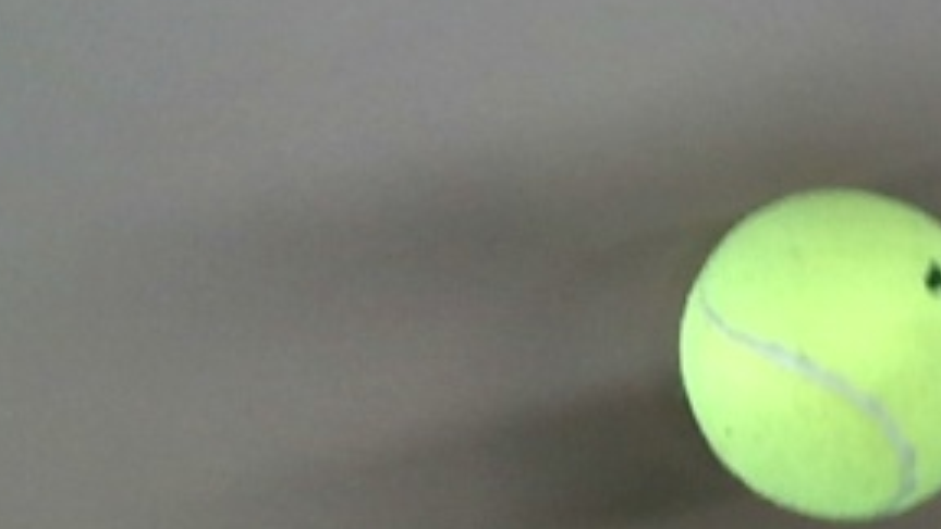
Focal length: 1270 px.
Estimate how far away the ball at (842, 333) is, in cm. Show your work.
True size ≈ 6.6 cm
Edge pixels: (842, 191), (842, 520)
Size in the image = 520 - 191 = 329 px
Distance from the camera = focal length × true size / size in the image = 1270 × 6.6 / 329 = 25.5 cm
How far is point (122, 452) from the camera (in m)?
0.297
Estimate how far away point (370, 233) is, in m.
0.289
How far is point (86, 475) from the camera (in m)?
0.298
